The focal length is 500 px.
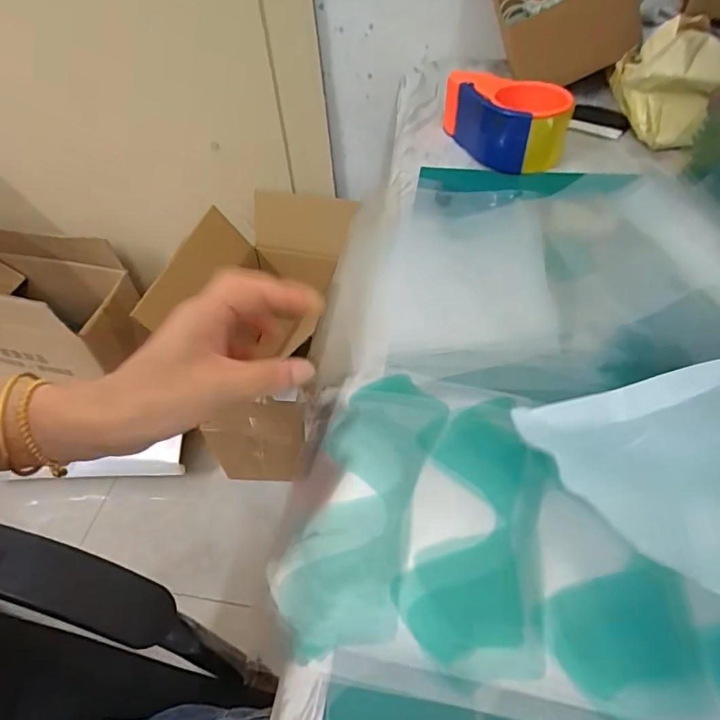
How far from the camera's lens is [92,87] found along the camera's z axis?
91.5 centimetres

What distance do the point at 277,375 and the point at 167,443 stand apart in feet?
3.04

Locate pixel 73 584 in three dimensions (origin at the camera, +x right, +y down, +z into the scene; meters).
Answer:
(-0.204, 0.159, 0.355)

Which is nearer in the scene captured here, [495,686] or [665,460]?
[495,686]

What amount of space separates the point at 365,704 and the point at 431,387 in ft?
0.62

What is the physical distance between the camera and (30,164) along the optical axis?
3.719 ft

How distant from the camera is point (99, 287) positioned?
1135 millimetres

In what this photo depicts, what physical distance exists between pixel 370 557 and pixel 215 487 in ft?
3.28

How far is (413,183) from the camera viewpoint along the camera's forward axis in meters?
0.52

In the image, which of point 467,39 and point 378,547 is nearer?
point 378,547

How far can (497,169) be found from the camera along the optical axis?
1.755 feet

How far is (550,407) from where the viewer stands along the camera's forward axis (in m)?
0.30

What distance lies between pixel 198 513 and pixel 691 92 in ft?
3.73

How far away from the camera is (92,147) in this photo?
105.7cm

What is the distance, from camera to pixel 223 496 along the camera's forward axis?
116.9 cm

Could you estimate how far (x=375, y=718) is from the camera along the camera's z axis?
0.23 metres

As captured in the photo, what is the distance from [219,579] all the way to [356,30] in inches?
39.64

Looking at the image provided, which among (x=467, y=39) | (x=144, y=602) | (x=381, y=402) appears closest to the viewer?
(x=381, y=402)

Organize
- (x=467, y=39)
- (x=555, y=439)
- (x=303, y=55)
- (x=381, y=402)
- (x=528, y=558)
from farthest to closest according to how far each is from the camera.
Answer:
(x=303, y=55)
(x=467, y=39)
(x=381, y=402)
(x=555, y=439)
(x=528, y=558)

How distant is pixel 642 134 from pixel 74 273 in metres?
1.11

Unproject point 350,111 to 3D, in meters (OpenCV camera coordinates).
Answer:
(-0.017, -0.426, 0.856)

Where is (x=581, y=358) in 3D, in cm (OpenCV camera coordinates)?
(15.5, -0.1, 35.0)
